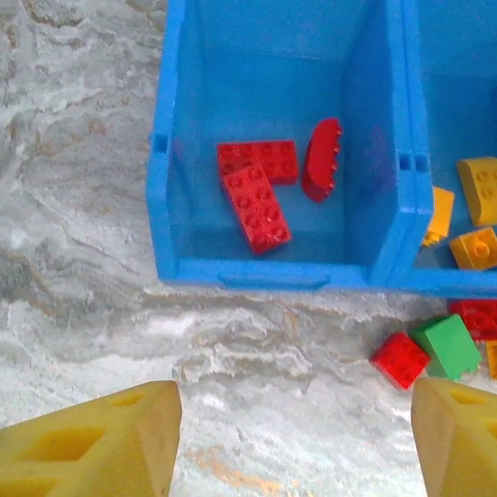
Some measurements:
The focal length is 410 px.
- the red lego at x=321, y=166 physical width: 2.5 centimetres
- the red two-by-two brick at x=247, y=186 aperture needed: 3.2 centimetres
- the red lego at x=321, y=166 observed depth: 31.9 centimetres
- breadth of the green brick at x=443, y=337: 3.4 centimetres
- closer to camera (the blue bin at x=257, y=69 vs the red two-by-two brick at x=247, y=186): The red two-by-two brick
- true length of the red lego at x=321, y=166: 6.6 centimetres
- physical length of the red two-by-two brick at x=247, y=186: 6.3 centimetres
